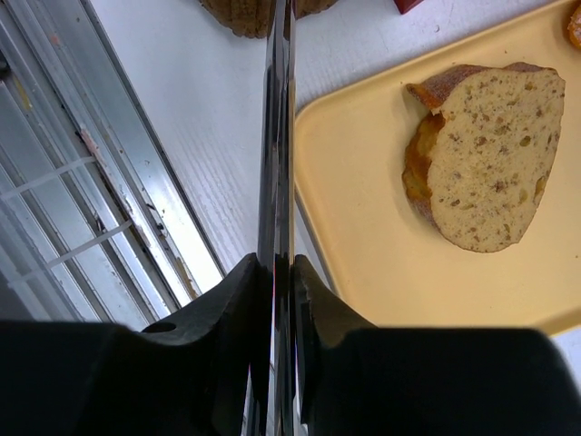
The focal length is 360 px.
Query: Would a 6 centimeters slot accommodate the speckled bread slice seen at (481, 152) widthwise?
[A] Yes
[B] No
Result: [B]
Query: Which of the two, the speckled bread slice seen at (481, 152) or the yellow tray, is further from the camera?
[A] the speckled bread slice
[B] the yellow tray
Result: [B]
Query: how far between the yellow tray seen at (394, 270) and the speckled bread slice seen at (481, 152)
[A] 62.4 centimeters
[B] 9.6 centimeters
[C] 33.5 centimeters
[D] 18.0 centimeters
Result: [B]
